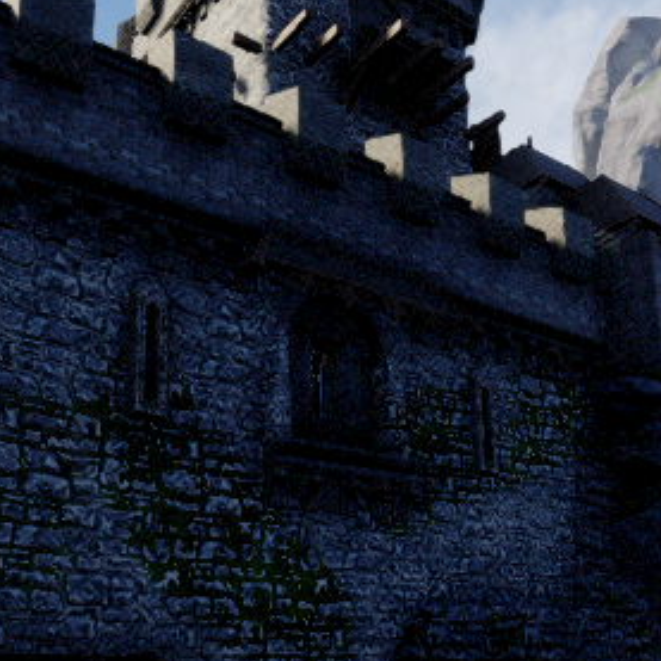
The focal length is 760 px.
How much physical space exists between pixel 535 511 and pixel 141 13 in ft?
87.1

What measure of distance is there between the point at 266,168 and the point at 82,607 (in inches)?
389

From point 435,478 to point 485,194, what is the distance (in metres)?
7.49

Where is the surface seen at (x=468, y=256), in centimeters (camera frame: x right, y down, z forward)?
(330, -164, 2075)

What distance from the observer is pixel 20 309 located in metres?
12.8

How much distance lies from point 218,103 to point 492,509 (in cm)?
1122

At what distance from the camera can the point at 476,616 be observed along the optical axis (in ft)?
56.3

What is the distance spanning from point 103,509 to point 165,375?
2.84 metres

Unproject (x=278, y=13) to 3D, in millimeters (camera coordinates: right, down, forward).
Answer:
(-2038, -10252, 28253)

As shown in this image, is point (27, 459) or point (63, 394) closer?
point (27, 459)

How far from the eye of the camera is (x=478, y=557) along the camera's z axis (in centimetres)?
1831

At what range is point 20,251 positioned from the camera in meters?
13.2

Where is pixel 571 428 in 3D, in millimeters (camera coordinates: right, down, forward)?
(6469, 2872, 22211)

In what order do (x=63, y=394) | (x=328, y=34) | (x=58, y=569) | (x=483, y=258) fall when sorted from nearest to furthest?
(x=58, y=569) < (x=63, y=394) < (x=483, y=258) < (x=328, y=34)

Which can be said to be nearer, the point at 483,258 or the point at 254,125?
the point at 254,125

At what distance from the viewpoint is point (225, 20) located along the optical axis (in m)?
30.3

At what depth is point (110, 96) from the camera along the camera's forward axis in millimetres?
15050

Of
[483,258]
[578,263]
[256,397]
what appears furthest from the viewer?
[578,263]

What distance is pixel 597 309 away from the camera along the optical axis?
943 inches

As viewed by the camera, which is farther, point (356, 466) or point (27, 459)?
point (356, 466)

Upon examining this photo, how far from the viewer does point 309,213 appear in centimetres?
1753

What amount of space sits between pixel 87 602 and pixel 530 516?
40.2ft

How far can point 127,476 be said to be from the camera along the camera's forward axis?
43.0ft
